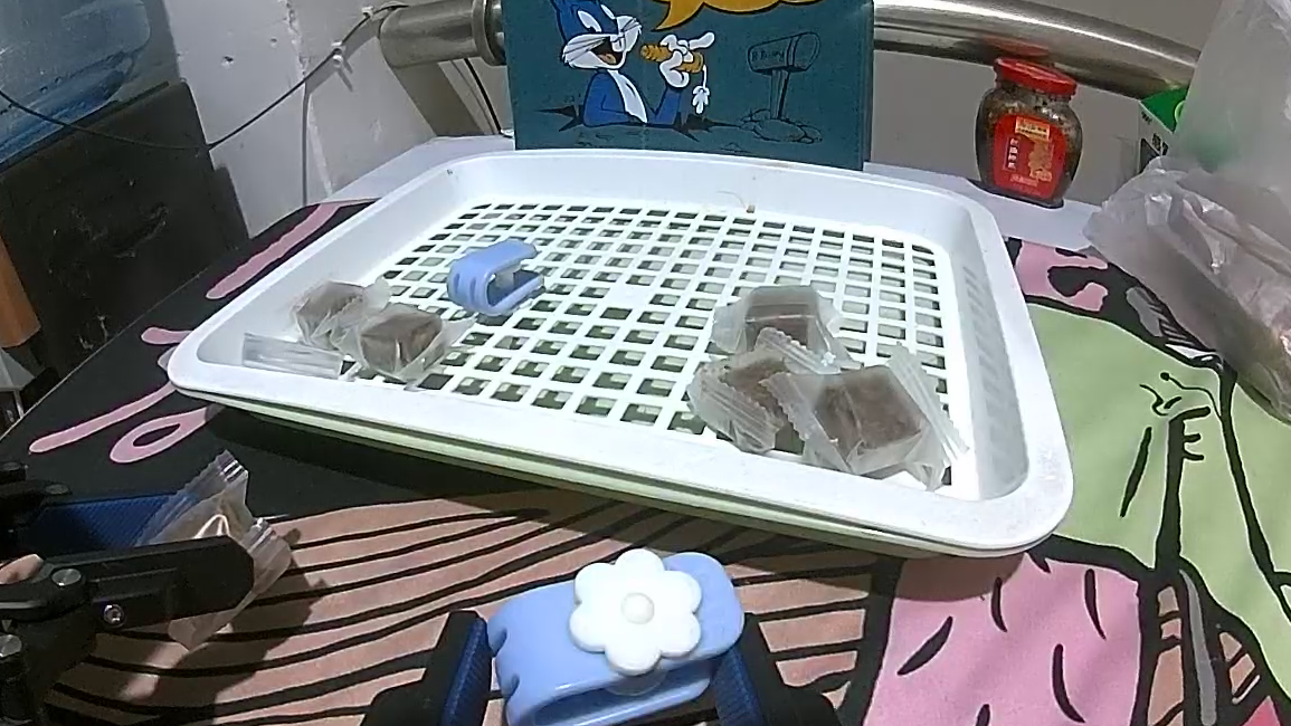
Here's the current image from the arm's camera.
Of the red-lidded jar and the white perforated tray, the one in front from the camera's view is the white perforated tray.
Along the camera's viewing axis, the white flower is four inches out.
